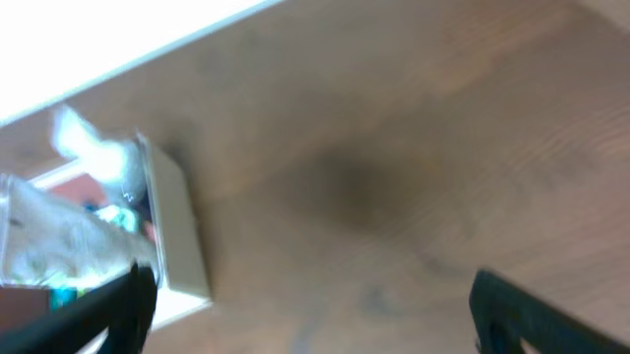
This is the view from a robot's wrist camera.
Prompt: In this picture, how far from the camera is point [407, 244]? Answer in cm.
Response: Its depth is about 34.9cm.

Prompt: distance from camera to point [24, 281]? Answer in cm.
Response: Somewhere near 18.9cm.

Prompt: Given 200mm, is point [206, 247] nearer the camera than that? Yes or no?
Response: no

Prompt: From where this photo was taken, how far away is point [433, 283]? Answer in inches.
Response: It's 12.9in away.

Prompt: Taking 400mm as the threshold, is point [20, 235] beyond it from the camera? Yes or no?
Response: no

